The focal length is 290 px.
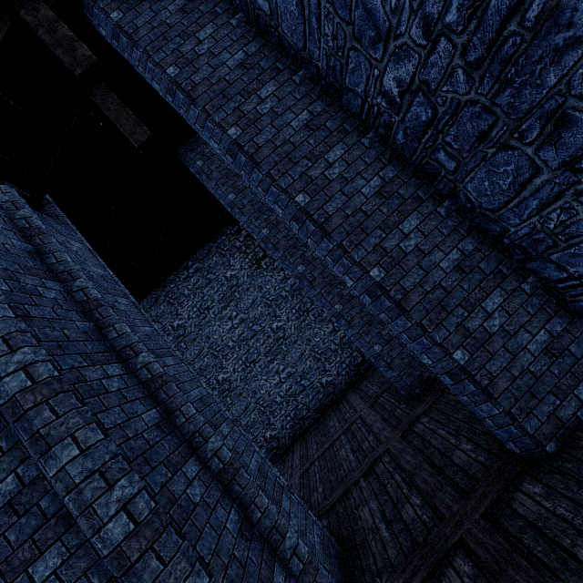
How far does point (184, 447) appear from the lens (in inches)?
140

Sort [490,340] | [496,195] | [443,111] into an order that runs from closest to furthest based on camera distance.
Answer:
[443,111], [496,195], [490,340]

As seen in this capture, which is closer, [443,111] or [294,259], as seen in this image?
[443,111]

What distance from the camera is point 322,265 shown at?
26.9 feet

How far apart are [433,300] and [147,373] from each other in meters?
3.98

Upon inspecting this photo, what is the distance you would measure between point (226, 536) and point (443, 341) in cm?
334

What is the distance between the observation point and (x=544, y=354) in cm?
374

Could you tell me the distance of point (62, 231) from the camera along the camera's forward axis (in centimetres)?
552

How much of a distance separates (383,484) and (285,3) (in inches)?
314

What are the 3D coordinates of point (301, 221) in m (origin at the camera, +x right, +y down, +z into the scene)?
(0.15, -1.01, 4.24)

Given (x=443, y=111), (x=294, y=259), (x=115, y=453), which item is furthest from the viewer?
(x=294, y=259)

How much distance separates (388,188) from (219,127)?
271 cm

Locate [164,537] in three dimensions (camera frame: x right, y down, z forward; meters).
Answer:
(-1.04, 2.03, 2.40)

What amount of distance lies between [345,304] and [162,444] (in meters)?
5.75

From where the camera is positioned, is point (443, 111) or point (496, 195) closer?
point (443, 111)

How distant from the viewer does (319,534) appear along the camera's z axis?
4793mm

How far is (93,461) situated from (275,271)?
40.6ft

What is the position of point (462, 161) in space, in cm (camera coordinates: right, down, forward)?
(207, -157, 353)

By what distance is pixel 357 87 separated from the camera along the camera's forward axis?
13.1 ft

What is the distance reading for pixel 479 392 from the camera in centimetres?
373

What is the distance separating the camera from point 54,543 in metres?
2.61

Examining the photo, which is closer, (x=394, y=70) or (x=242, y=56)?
(x=394, y=70)

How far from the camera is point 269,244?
27.7ft
